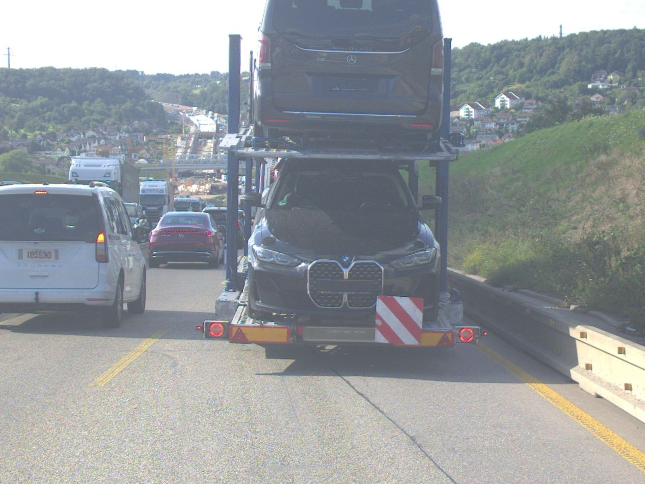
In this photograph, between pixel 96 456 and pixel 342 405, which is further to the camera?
pixel 342 405

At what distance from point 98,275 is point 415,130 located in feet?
17.5

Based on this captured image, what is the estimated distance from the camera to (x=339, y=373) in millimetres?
13841

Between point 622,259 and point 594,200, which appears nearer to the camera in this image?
point 622,259

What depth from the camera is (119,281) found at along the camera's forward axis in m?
17.9

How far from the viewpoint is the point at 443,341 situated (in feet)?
44.3

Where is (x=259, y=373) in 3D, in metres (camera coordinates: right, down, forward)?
(-0.58, 1.21, 13.75)

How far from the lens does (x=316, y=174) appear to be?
50.4 ft

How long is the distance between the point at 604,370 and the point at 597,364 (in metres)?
0.28

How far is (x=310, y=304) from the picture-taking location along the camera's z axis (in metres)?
13.5

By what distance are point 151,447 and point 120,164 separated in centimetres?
6433

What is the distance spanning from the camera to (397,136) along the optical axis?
1455 centimetres

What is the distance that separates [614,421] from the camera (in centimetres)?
1083

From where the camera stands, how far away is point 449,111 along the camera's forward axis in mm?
13874

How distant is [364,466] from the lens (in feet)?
28.7

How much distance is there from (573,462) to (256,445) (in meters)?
2.02

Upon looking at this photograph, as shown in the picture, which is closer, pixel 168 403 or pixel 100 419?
pixel 100 419

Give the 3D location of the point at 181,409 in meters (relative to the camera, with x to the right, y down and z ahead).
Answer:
(-1.07, 1.25, 11.23)

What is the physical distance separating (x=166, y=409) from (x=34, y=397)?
4.39 feet

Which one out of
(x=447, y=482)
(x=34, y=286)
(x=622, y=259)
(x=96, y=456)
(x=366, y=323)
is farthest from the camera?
(x=622, y=259)

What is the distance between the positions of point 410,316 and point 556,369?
184 centimetres

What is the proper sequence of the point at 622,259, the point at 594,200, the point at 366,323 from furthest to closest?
the point at 594,200 > the point at 622,259 > the point at 366,323

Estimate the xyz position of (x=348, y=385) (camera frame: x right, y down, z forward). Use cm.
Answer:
(23, 123, 1294)
